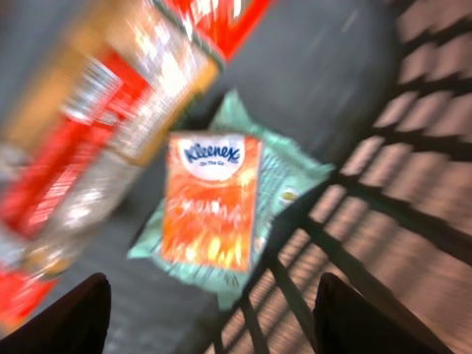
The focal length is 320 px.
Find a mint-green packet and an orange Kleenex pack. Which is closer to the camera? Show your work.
Mint-green packet: pixel (292, 173), depth ~ 20.7 cm
Orange Kleenex pack: pixel (213, 160), depth ~ 17.8 cm
Compare the depths: 17.8 < 20.7
Closer: orange Kleenex pack
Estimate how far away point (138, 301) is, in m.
0.247
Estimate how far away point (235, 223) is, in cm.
18.3
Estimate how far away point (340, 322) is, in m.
0.067
